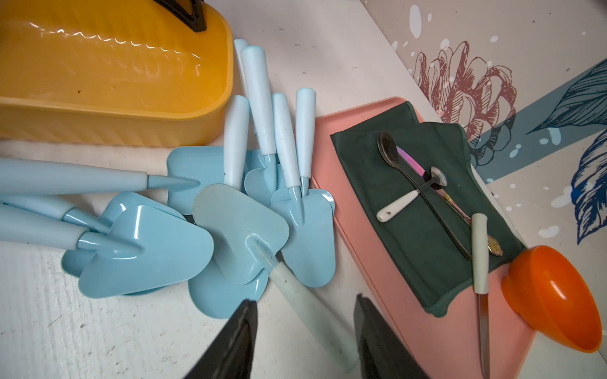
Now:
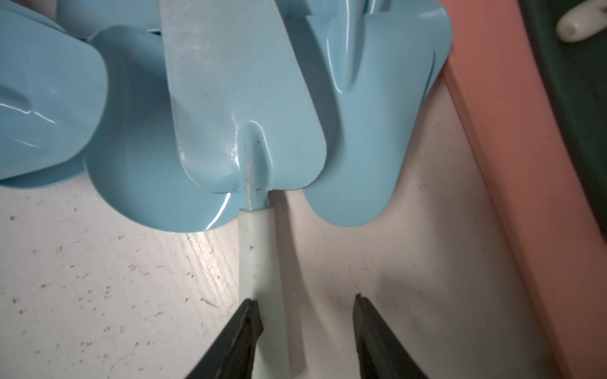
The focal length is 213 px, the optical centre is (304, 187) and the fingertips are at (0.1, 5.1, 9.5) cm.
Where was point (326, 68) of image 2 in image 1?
[290, 219]
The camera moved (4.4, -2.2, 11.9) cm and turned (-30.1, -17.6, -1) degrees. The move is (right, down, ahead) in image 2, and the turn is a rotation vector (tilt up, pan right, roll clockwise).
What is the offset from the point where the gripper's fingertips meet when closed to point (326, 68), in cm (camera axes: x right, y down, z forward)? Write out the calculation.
Match in image 1: (290, 219)
Lens distortion: small, but non-square pixels can throw off triangulation
Depth by eye: about 10.0 cm
Right of the camera: about 1.0 cm
Down from the camera: about -5.2 cm
Offset = (right, down, depth) - fingertips = (1.0, -5.2, 10.0) - (0.1, 5.1, 9.5) = (0.9, -10.3, 0.5) cm
Would the fingertips close on that exact spot? no
